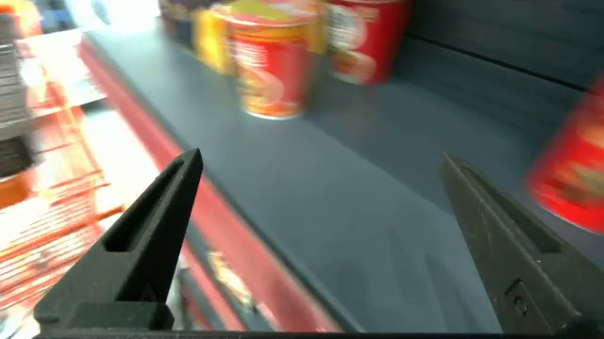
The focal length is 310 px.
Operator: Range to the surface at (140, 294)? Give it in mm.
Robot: 73 mm.
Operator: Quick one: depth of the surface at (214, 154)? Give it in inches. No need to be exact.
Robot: 12 in.
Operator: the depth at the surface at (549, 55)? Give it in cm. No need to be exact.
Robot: 30 cm.
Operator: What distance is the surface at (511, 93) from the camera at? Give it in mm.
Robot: 341 mm.
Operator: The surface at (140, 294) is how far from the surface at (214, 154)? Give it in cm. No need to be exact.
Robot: 25 cm.
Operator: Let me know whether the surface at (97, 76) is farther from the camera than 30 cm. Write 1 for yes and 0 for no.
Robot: 1
